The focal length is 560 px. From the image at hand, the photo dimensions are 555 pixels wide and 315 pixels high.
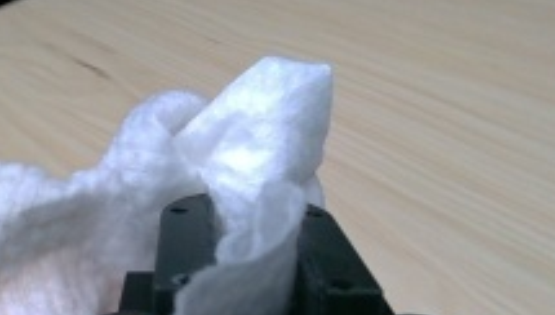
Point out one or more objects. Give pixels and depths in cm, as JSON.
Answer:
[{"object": "white wipe", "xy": [55, 280], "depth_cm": 10.2}]

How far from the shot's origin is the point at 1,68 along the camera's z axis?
0.411 m

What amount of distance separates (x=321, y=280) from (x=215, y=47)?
0.352m

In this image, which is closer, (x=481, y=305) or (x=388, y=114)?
(x=481, y=305)

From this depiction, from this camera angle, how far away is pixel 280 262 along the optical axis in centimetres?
8.5

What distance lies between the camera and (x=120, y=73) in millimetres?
391

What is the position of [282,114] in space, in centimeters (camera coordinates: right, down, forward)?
(0.1, -0.9, 11.7)

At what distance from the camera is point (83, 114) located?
1.153ft

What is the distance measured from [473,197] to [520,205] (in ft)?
0.063

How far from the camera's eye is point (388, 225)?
10.43 inches

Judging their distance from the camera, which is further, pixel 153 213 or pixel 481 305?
pixel 481 305

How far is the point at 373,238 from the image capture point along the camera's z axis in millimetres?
258

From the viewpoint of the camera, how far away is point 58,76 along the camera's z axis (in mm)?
395

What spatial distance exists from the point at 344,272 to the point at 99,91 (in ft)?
1.072

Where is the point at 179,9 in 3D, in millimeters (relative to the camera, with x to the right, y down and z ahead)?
(-83, -123, 470)

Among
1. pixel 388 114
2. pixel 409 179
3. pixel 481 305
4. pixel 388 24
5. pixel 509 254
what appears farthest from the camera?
pixel 388 24

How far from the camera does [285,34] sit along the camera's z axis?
1.378ft

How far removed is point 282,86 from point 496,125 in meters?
0.225
